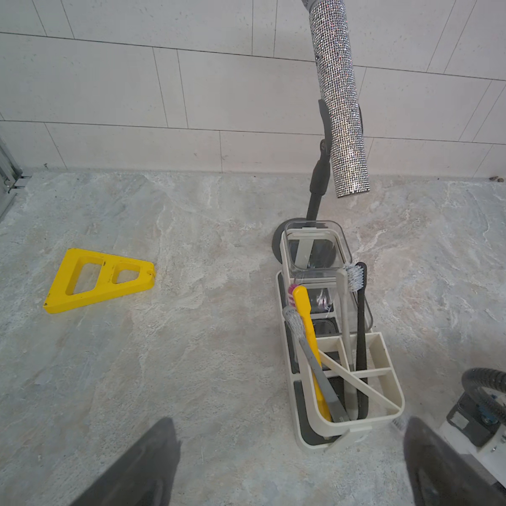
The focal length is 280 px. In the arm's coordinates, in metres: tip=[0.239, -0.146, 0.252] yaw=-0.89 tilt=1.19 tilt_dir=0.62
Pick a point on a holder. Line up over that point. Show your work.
Holder: pixel (392, 385)
Going straight down, the gripper lands at: (256, 493)
Gap right in the picture ~ 0.108 m
Gap up in the picture ~ 0.064 m
Picture right, in the arm's axes = (cos(yaw), sin(yaw)) = (cos(-0.89), sin(-0.89)) = (0.629, -0.777)
Picture up, in the arm's axes = (-sin(yaw), cos(yaw)) = (0.777, 0.629)
Move = gap right * picture right + gap up * picture up = 0.108 * (0.629, -0.777) + 0.064 * (0.777, 0.629) = (0.118, -0.044) m
New position = tip + move = (0.239, -0.146) + (0.118, -0.044) = (0.357, -0.190) m
Distance to move = sqrt(0.118**2 + (-0.044)**2) = 0.126 m
Lined up before moving (within 0.02 m)? 0.126 >= 0.02, so no
